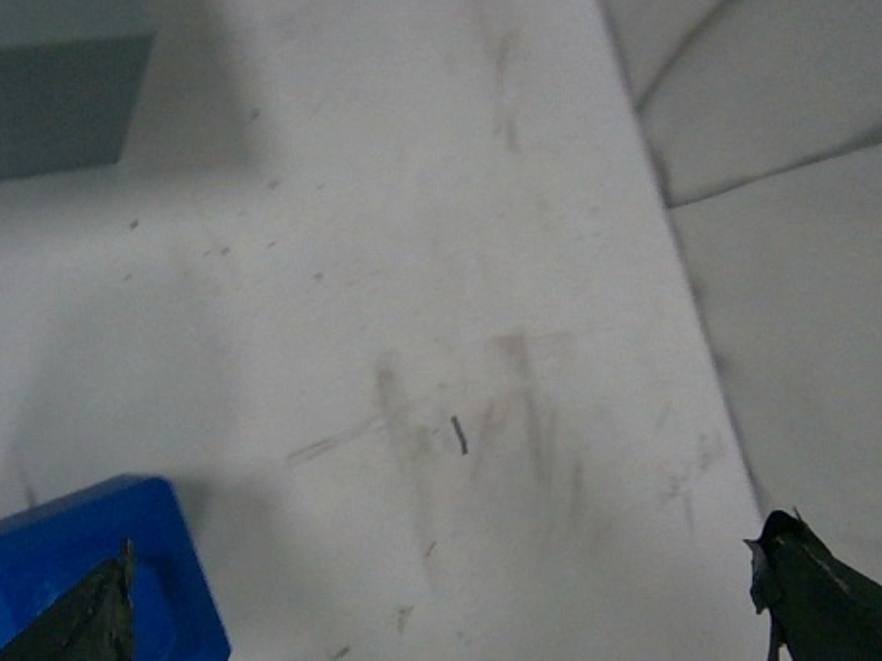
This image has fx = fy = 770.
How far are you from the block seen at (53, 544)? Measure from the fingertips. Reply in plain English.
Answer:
roughly 0.090 m
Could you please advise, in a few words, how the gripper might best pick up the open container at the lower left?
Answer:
Pinch one wall by its rim.
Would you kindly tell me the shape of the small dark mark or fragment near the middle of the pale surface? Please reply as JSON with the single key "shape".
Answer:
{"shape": "short thin line"}
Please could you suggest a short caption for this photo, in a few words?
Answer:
Gripper over a smudged white surface
